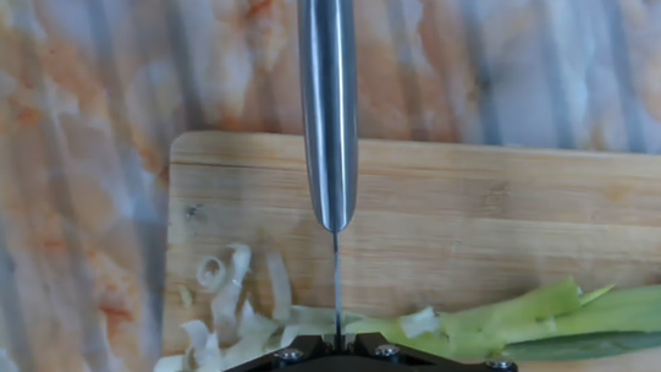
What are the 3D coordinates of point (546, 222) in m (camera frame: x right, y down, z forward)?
(0.117, 0.020, 0.296)

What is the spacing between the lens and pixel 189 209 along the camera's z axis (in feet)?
0.964

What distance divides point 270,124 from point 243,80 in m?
0.028

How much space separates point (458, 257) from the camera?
29.6 centimetres

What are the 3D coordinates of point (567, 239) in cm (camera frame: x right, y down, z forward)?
(12.8, 2.9, 29.6)

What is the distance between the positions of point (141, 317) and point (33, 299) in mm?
60

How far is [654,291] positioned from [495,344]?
0.087 meters

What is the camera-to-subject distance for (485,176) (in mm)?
296

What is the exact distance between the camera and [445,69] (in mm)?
311

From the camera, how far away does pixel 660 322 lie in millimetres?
285

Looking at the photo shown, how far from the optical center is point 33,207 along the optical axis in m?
0.310

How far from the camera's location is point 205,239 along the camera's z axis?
0.965ft

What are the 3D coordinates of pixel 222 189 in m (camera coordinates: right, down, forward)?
(-0.057, 0.002, 0.294)

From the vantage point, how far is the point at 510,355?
28.9 cm

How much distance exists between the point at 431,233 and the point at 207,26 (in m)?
0.168

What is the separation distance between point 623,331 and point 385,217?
13.8cm

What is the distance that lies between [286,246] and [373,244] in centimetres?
4.7

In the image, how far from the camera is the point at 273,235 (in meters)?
0.295
